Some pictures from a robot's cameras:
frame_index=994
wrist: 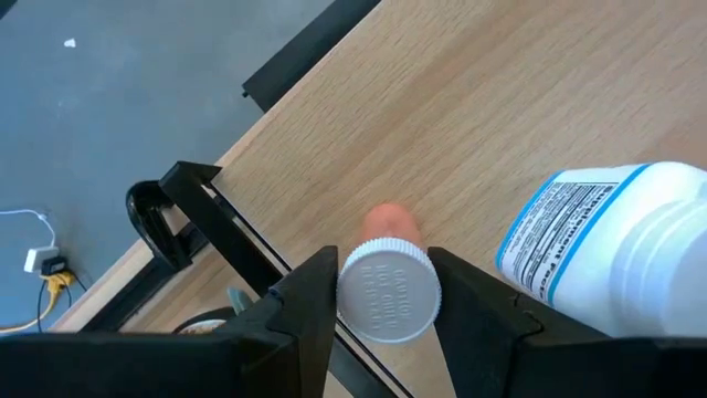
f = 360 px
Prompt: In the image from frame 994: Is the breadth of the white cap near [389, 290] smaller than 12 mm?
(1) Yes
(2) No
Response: 2

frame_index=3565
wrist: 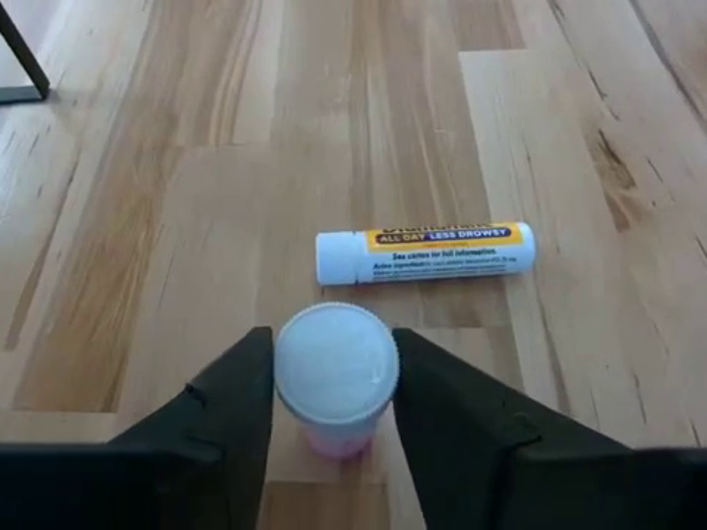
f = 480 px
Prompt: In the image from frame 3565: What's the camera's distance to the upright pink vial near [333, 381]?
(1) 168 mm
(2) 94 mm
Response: 2

